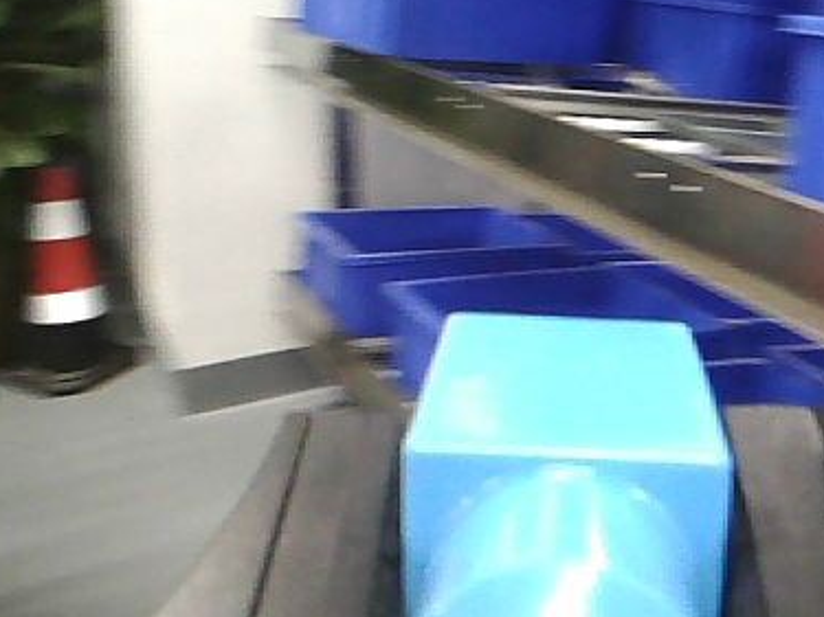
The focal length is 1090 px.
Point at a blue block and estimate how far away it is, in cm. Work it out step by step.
Pixel: (568, 460)
Opposite edges: (403, 533), (723, 543)
Size in pixels = sqrt((723 - 403)^2 + (543 - 533)^2) = 320 px
Actual size ≈ 2.9 cm
Depth = focal length * actual size / size in pixels = 1090 * 2.9 / 320 = 9.9 cm
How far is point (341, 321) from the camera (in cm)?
207.9
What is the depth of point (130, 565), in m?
2.076
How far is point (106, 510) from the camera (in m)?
2.255
